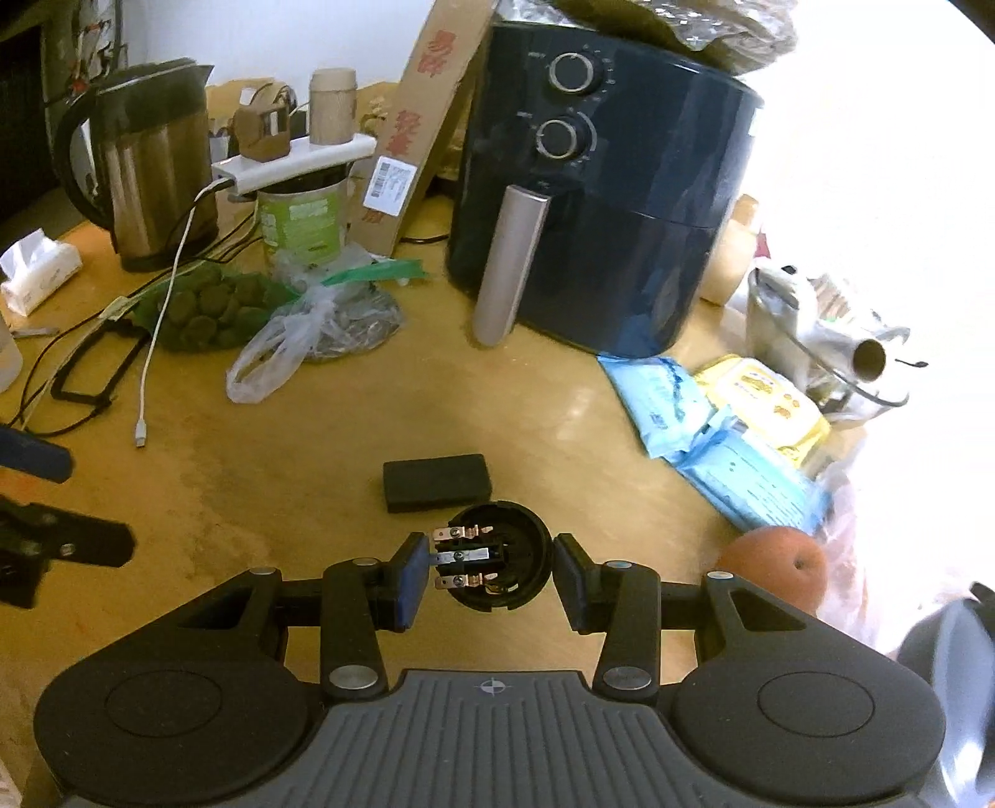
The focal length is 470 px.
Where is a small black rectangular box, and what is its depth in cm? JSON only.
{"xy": [436, 482], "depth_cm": 29.6}
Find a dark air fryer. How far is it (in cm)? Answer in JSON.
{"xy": [610, 206], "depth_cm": 32.2}
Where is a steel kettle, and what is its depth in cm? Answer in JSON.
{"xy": [150, 168], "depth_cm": 37.2}
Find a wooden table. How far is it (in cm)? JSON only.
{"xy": [280, 485], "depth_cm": 29.4}
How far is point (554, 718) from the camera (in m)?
0.046
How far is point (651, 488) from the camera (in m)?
0.339
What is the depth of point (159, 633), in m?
0.054
